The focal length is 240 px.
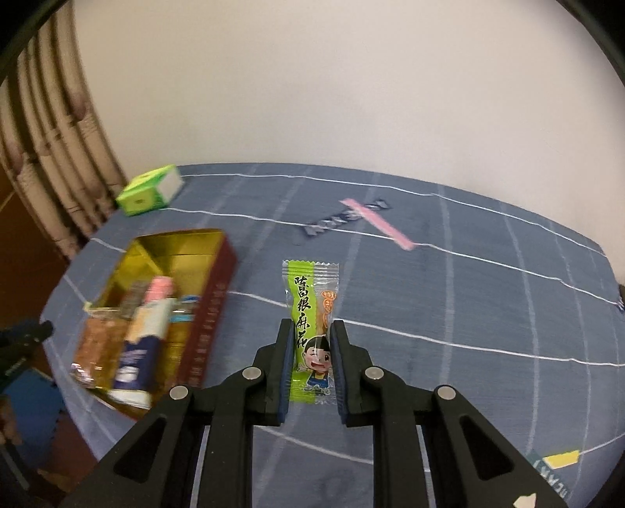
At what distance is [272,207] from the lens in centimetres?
36.9

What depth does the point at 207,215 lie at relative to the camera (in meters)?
0.38

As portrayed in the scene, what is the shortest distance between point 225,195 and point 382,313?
341 mm

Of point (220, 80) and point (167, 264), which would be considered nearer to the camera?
point (167, 264)

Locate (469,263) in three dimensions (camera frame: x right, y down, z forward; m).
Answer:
(0.201, -0.003, 0.259)

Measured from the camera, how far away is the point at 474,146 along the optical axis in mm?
293

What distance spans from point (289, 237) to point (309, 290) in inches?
8.01

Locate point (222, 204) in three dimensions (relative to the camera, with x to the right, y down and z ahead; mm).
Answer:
(-157, -107, 394)

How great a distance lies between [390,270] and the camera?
26.8cm

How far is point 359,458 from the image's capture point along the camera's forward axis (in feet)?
0.49

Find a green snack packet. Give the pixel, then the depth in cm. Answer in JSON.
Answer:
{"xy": [310, 308], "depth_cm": 12.0}

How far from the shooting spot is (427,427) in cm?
6.2

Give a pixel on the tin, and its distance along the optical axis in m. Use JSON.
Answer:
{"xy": [218, 289], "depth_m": 0.254}

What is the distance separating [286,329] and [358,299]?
15.6cm

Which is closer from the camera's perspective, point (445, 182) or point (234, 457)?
point (234, 457)

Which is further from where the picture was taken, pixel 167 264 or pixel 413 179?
pixel 413 179

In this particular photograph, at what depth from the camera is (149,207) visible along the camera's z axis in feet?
1.39

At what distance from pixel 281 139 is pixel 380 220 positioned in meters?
0.27

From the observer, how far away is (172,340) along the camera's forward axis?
0.21 meters
